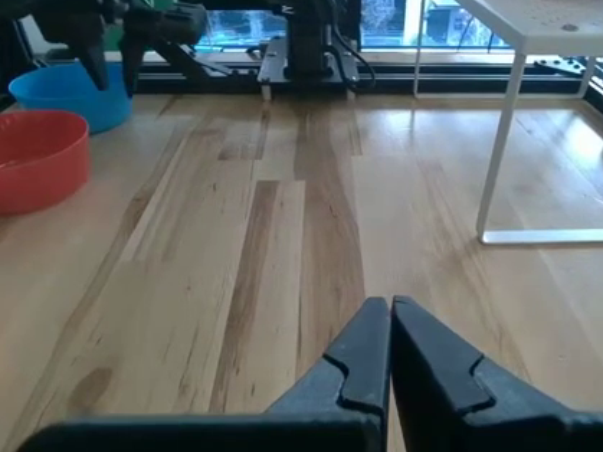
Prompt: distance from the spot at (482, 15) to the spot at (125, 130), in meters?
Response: Approximately 0.386 meters.

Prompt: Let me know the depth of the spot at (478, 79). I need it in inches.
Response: The camera is 23.3 inches from the spot at (478, 79).

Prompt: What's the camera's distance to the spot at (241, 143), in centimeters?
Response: The depth is 50.1 centimeters.

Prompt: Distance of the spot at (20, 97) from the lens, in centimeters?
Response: About 49.5 centimeters.

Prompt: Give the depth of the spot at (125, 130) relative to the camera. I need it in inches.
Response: I'd estimate 21.1 inches.

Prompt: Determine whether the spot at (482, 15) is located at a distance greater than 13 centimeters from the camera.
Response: yes

